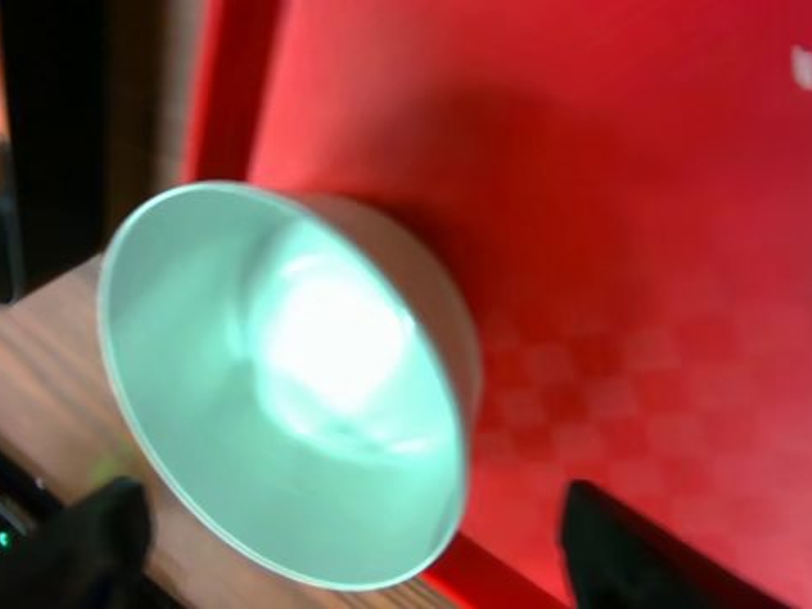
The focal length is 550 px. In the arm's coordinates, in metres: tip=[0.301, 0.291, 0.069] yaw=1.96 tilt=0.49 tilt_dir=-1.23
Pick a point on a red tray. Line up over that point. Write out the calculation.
Red tray: pixel (630, 153)
Going straight down, the gripper lands at: (475, 337)
Offset right in the image ~ 0.030 m
Offset up in the image ~ 0.052 m
Image right, in the arm's axes = (cos(yaw), sin(yaw)) = (cos(1.96), sin(1.96)) = (-0.379, 0.925)
Image up, in the arm's axes = (-sin(yaw), cos(yaw)) = (-0.925, -0.379)
Move = offset right * image right + offset up * image up = 0.030 * (-0.379, 0.925) + 0.052 * (-0.925, -0.379) = (-0.059, 0.008) m
Target = tip + move = (0.301, 0.291) + (-0.059, 0.008) = (0.242, 0.299) m
Distance to move = sqrt((-0.059)**2 + 0.008**2) = 0.060 m
Lined up before the move (within 0.02 m)? 0.060 >= 0.02, so no
